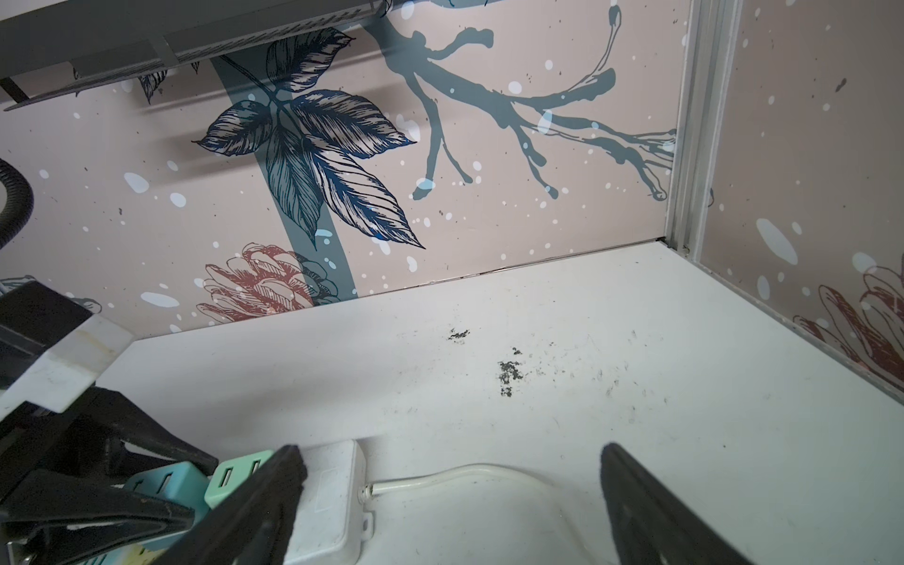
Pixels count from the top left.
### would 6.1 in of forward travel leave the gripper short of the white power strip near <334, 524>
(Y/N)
N

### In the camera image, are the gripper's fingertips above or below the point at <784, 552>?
above

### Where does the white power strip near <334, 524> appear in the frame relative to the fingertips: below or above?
below

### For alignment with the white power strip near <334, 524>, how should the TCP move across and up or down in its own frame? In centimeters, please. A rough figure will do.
left: 8 and down: 15

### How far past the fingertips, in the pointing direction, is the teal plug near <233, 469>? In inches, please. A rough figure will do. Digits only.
3

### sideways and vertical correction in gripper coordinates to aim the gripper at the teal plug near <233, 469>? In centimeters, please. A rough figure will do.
left: 14 and down: 12

